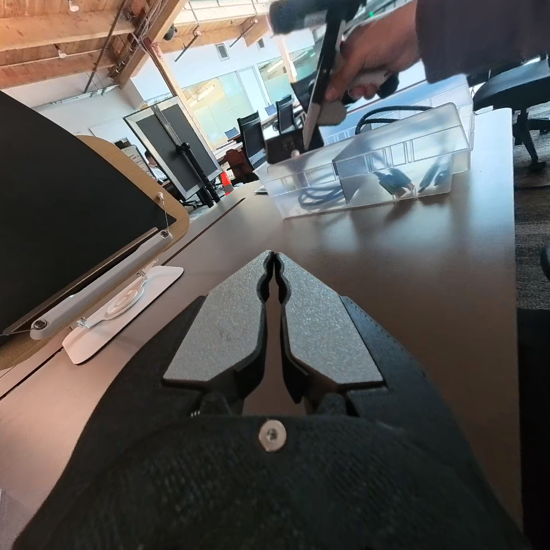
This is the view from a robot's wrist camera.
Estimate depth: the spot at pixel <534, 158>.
approx. 1.429 metres

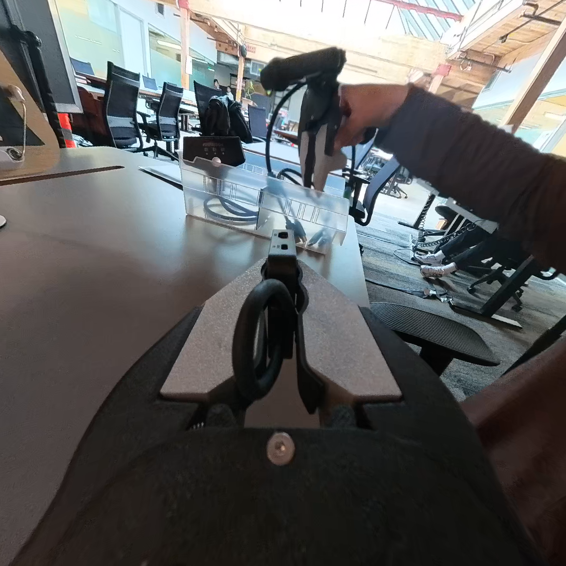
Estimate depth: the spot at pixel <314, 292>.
approx. 0.102 metres

